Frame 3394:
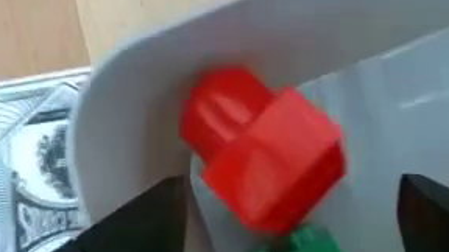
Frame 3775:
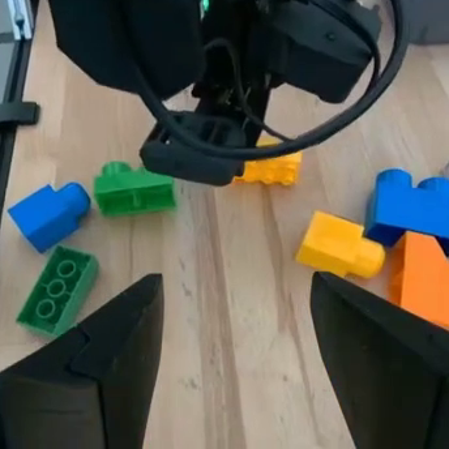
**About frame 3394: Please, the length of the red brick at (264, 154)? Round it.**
4 cm.

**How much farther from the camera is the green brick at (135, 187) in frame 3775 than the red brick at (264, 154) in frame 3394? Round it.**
21 cm.

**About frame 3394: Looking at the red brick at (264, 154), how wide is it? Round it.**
3 cm.

